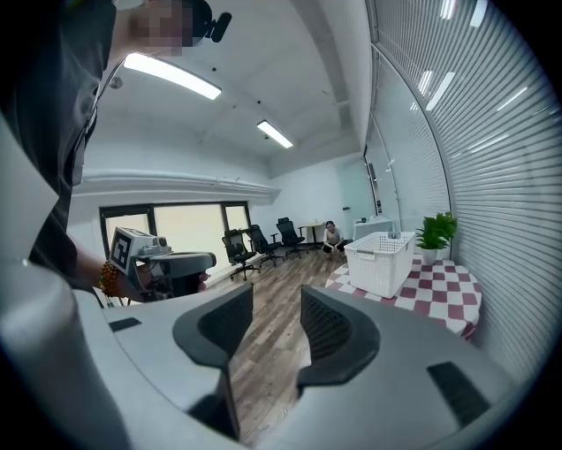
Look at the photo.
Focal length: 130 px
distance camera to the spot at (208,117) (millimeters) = 2044
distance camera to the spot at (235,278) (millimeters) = 2699
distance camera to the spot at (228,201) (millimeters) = 3527
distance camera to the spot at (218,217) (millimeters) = 3248
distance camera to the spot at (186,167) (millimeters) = 2241
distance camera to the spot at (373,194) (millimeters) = 3192
